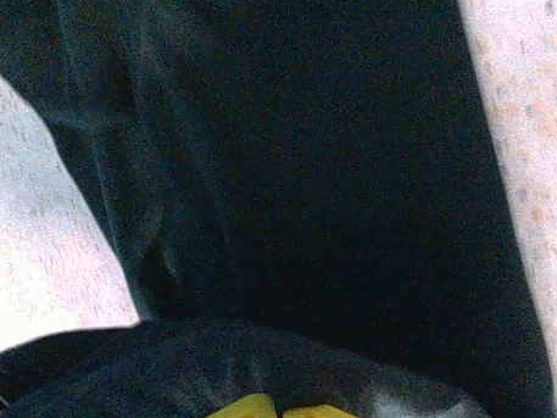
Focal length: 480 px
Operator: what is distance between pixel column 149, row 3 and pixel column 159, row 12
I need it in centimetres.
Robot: 0.6 centimetres
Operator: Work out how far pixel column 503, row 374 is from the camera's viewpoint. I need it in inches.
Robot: 7.0 inches
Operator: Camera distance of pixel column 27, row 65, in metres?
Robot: 0.242 metres
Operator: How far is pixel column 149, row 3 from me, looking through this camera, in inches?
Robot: 7.3 inches
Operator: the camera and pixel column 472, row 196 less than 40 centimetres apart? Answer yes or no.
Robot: yes
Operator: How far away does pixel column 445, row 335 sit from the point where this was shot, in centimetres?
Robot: 18.3 centimetres
